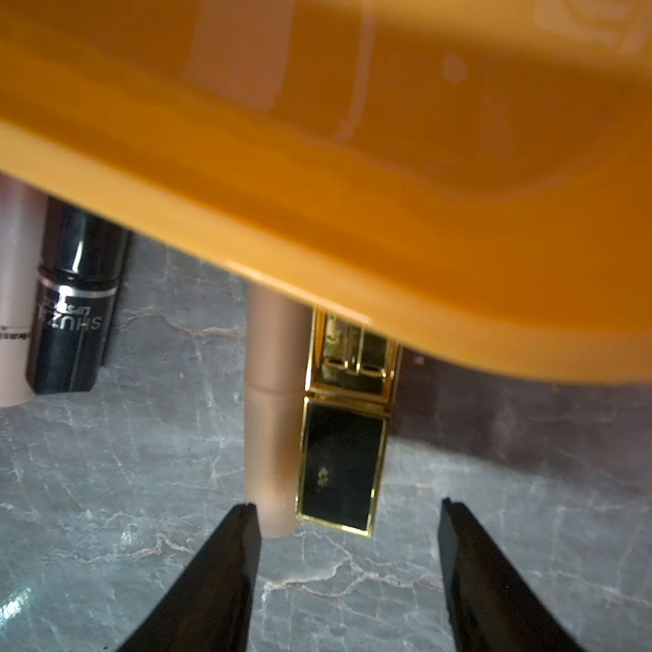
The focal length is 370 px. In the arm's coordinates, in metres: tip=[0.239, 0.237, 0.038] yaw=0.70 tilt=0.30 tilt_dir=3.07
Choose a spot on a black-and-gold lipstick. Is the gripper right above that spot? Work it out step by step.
Black-and-gold lipstick: at (342, 462)
Where the gripper would land: (352, 507)
Offset right in the image: about -0.003 m
Offset up in the image: about 0.013 m
Image right, in the arm's axes = (cos(yaw), sin(yaw)) = (cos(0.70), sin(0.70)) = (0.765, 0.644)
Image up, in the arm's axes = (-sin(yaw), cos(yaw)) = (-0.644, 0.765)
Move = offset right * image right + offset up * image up = -0.003 * (0.765, 0.644) + 0.013 * (-0.644, 0.765) = (-0.011, 0.008) m
Goal = tip + move = (0.239, 0.237) + (-0.011, 0.008) = (0.228, 0.245) m
Length of the move = sqrt((-0.011)^2 + 0.008^2) = 0.014 m
Lined up (within 0.02 m)? 0.014 < 0.02, so yes
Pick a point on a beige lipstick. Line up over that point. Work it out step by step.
Beige lipstick: at (274, 406)
Where the gripper would land: (352, 507)
Offset right in the image: about -0.023 m
Offset up in the image: about 0.025 m
Image right, in the arm's axes = (cos(yaw), sin(yaw)) = (cos(0.70), sin(0.70)) = (0.765, 0.644)
Image up, in the arm's axes = (-sin(yaw), cos(yaw)) = (-0.644, 0.765)
Move = offset right * image right + offset up * image up = -0.023 * (0.765, 0.644) + 0.025 * (-0.644, 0.765) = (-0.034, 0.004) m
Goal = tip + move = (0.239, 0.237) + (-0.034, 0.004) = (0.205, 0.241) m
Length of the move = sqrt((-0.034)^2 + 0.004^2) = 0.034 m
Lined up already (within 0.02 m)? 0.034 >= 0.02, so no
